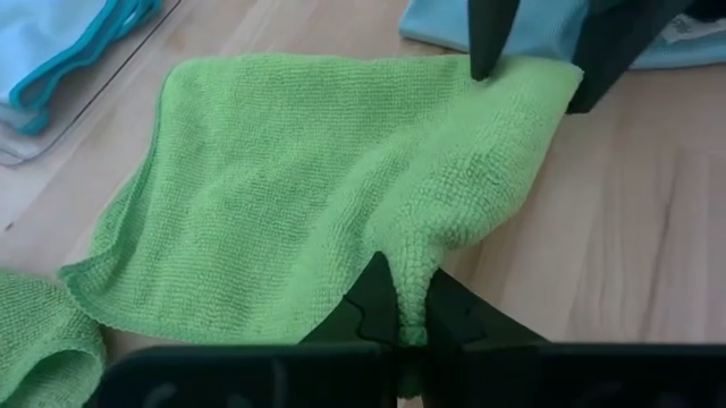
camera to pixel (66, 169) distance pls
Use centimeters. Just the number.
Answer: 21.8
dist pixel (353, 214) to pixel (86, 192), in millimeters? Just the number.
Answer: 166
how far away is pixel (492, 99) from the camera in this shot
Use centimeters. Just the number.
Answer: 13.7
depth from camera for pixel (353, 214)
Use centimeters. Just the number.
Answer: 15.3
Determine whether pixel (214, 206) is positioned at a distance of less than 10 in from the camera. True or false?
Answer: true
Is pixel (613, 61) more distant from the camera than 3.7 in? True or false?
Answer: true
